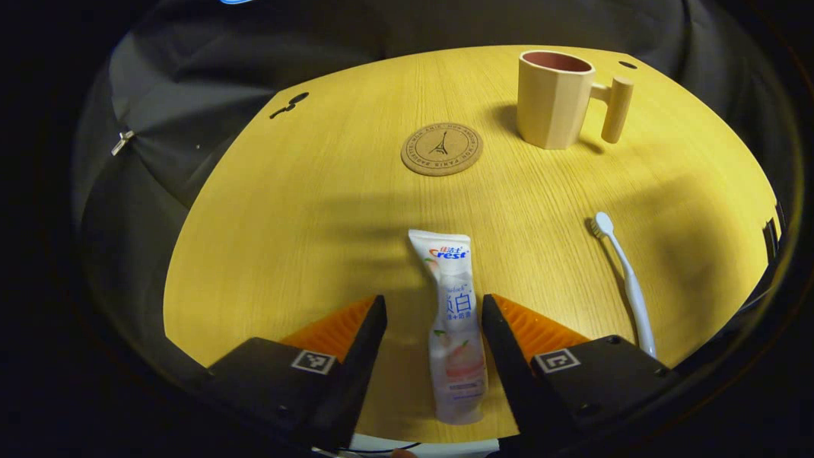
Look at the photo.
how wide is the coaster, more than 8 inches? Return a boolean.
False

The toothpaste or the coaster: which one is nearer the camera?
The toothpaste

